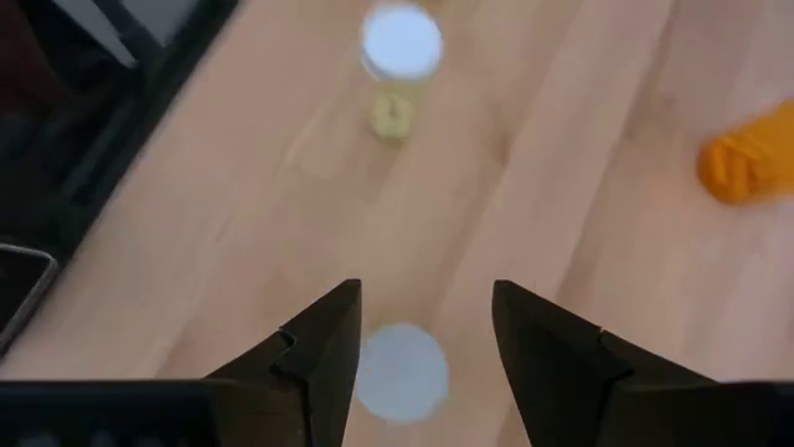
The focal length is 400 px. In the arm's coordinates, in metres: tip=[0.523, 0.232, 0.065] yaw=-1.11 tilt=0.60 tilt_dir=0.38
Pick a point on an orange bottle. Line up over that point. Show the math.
Orange bottle: at (744, 162)
Going straight down, the gripper lands at: (412, 305)
Gap right in the picture ≈ 0.155 m
Gap up in the picture ≈ 0.065 m
Picture right, in the arm's axes = (cos(yaw), sin(yaw)) = (cos(-1.11), sin(-1.11)) = (0.445, -0.896)
Picture up, in the arm's axes = (-sin(yaw), cos(yaw)) = (0.896, 0.445)
Move = gap right * picture right + gap up * picture up = 0.155 * (0.445, -0.896) + 0.065 * (0.896, 0.445) = (0.127, -0.110) m
Target = tip + move = (0.523, 0.232) + (0.127, -0.110) = (0.650, 0.122) m
Distance to move = sqrt(0.127^2 + (-0.110)^2) = 0.168 m
Lined up before the move (within 0.02 m)? 0.168 >= 0.02, so no
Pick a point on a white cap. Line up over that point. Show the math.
White cap: at (396, 370)
Going straight down, the gripper lands at: (412, 305)
Gap right in the picture ≈ -0.010 m
Gap up in the picture ≈ -0.021 m
Picture right, in the arm's axes = (cos(yaw), sin(yaw)) = (cos(-1.11), sin(-1.11)) = (0.445, -0.896)
Picture up, in the arm's axes = (-sin(yaw), cos(yaw)) = (0.896, 0.445)
Move = gap right * picture right + gap up * picture up = -0.010 * (0.445, -0.896) + (-0.021) * (0.896, 0.445) = (-0.023, 0.000) m
Target = tip + move = (0.523, 0.232) + (-0.023, 0.000) = (0.500, 0.232) m
Distance to move = sqrt((-0.023)^2 + 0.000^2) = 0.023 m
Lined up before the move (within 0.02 m)? 0.023 >= 0.02, so no
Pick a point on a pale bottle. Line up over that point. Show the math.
Pale bottle: at (402, 45)
Going straight down, the gripper lands at: (412, 305)
Gap right in the picture ≈ -0.008 m
Gap up in the picture ≈ 0.081 m
Picture right, in the arm's axes = (cos(yaw), sin(yaw)) = (cos(-1.11), sin(-1.11)) = (0.445, -0.896)
Picture up, in the arm's axes = (-sin(yaw), cos(yaw)) = (0.896, 0.445)
Move = gap right * picture right + gap up * picture up = -0.008 * (0.445, -0.896) + 0.081 * (0.896, 0.445) = (0.069, 0.043) m
Target = tip + move = (0.523, 0.232) + (0.069, 0.043) = (0.592, 0.275) m
Distance to move = sqrt(0.069^2 + 0.043^2) = 0.081 m
Lined up before the move (within 0.02 m)? 0.081 >= 0.02, so no
